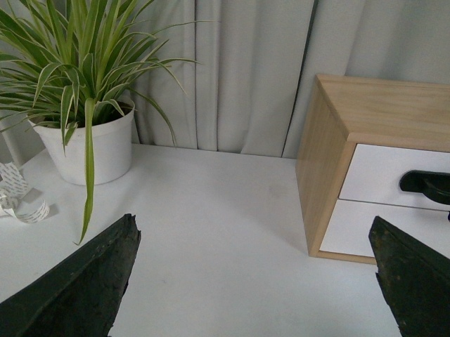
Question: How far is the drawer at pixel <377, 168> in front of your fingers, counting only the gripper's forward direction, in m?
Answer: 0.207 m.

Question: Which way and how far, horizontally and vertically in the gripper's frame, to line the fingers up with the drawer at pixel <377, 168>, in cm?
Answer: 16.9 cm right, 9.4 cm down.

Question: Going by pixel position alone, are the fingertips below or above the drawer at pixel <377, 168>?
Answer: Below.

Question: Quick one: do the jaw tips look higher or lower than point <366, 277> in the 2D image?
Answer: Higher.

